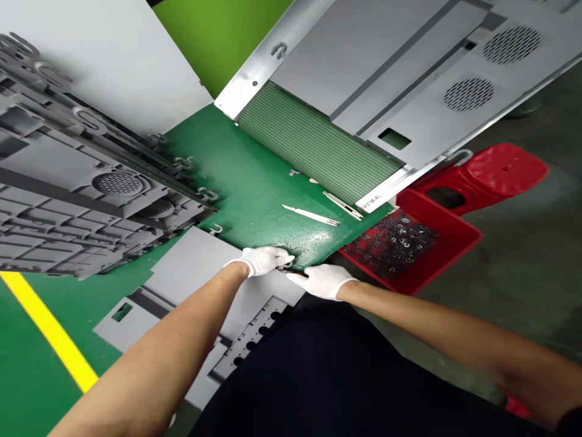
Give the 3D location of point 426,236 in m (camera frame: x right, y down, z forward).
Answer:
(0.879, 0.155, 1.197)

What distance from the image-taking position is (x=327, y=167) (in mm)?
436

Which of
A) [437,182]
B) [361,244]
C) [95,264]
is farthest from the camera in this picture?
[361,244]

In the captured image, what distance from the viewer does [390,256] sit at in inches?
47.07

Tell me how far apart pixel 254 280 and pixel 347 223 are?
29.9 cm

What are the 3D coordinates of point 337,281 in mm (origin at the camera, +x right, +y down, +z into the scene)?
(93, 166, 377)

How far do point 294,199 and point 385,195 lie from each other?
0.786ft

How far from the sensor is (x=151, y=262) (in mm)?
556

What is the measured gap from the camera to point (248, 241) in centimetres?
53.0

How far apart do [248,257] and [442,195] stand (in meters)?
1.349

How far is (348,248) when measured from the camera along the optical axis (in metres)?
1.236

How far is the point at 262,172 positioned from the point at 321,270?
1.301 ft

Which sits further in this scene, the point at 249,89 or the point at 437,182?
the point at 437,182

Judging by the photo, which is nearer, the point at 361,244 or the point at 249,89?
the point at 249,89

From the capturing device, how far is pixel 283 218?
532mm

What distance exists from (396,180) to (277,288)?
0.406 m

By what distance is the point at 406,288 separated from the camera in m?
1.171

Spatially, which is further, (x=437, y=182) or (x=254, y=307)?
(x=437, y=182)

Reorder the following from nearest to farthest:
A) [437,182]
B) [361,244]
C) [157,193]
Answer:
[157,193] → [437,182] → [361,244]

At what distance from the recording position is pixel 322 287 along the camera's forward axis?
38.5 cm

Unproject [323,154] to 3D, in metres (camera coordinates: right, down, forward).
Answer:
(0.073, -0.189, 0.431)

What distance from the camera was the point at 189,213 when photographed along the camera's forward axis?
1.625 feet

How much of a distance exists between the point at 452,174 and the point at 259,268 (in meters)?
1.014
